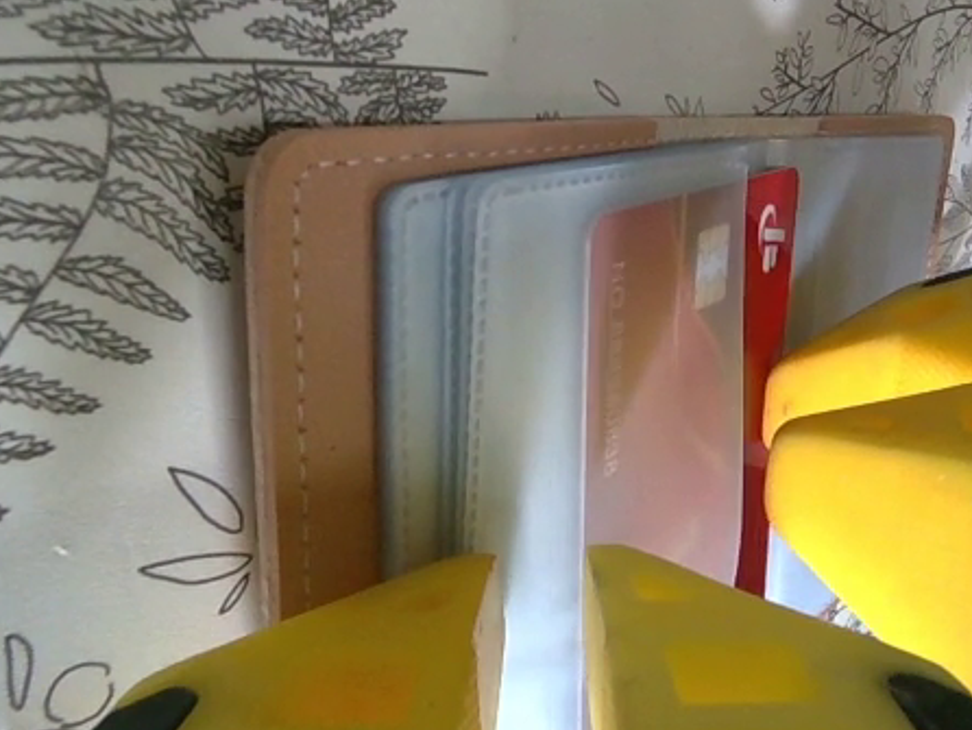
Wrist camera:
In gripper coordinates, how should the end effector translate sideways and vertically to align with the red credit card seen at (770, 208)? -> 3.5 centimeters right, 2.6 centimeters up
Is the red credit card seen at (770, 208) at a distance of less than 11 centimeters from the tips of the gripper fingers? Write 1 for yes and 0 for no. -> 1
